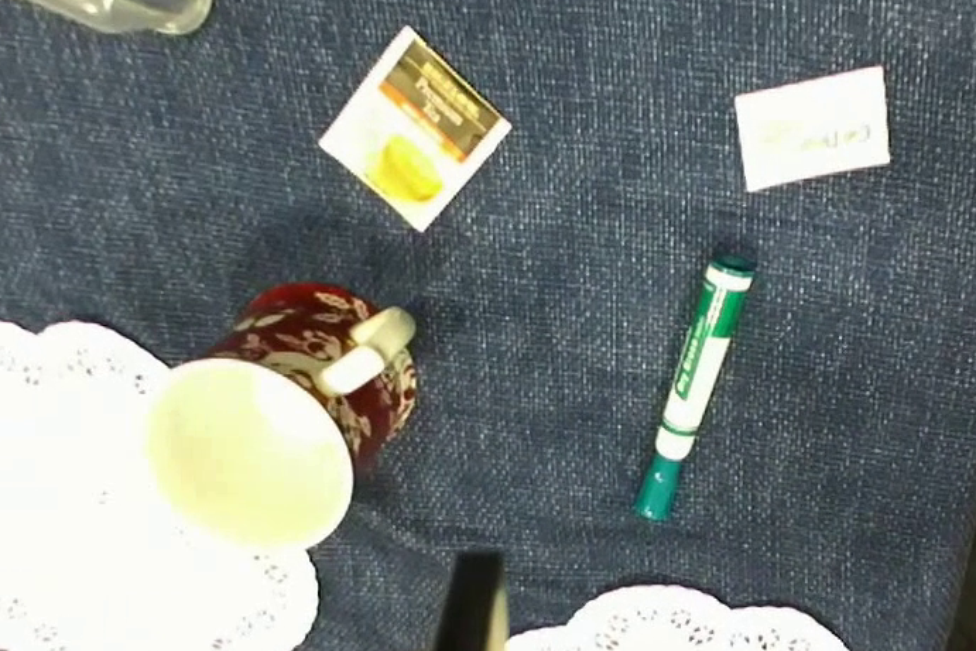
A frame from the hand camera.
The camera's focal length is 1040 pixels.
To be centred horizontally in the shot, must the cup move to the right or to the left?
Options: left | right

right

camera frame: the location of the marker at (730, 270) relative to the cup at (278, 411), as left/right, up/down, forward/back distances?
Options: 18.5 cm left, 6.1 cm up, 2.0 cm forward | 18.5 cm right, 6.1 cm down, 2.0 cm forward | 18.5 cm right, 6.1 cm up, 2.0 cm forward | 18.5 cm left, 6.1 cm down, 2.0 cm forward

18.5 cm right, 6.1 cm up, 2.0 cm forward

Check this for me: is the cup narrower than 3.2 cm?
Options: Yes | No

No

